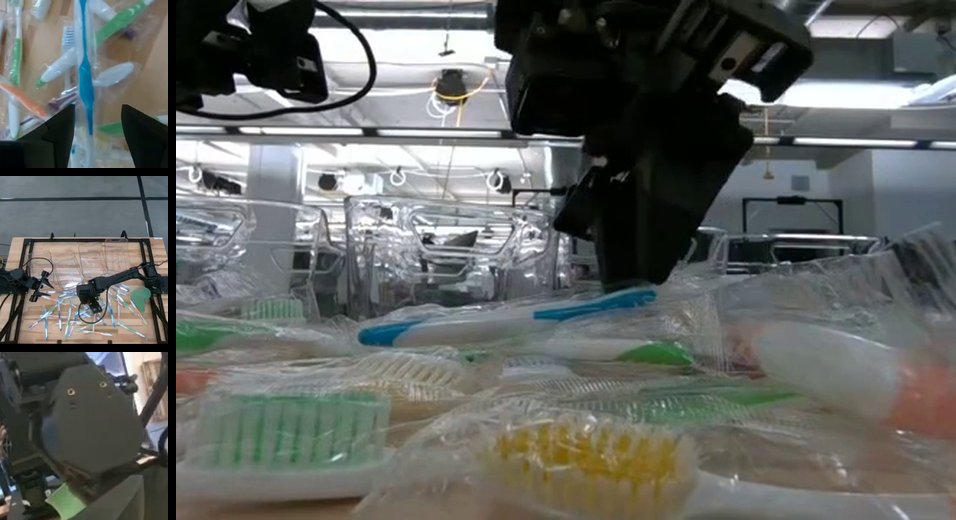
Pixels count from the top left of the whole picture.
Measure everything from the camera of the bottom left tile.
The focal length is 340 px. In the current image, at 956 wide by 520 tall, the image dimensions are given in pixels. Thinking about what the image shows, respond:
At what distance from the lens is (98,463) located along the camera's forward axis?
0.774 ft

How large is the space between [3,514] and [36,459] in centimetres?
17.7

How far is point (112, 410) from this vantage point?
0.808 feet

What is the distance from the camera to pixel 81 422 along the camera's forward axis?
0.785 ft

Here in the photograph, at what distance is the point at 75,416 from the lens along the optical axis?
23.9 cm

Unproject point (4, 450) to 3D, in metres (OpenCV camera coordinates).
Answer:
(-0.140, 0.026, 0.693)

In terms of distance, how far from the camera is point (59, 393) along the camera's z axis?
24.2 cm

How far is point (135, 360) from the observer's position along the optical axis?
171.30 inches

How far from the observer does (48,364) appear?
31.2 centimetres

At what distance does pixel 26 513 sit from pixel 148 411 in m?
0.32

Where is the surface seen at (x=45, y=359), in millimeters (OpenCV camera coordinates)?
(-31, -66, 313)

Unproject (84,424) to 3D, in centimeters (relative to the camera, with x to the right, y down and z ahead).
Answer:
(0.1, -0.7, 23.9)

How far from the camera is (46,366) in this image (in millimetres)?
311

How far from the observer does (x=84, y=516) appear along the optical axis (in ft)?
0.25
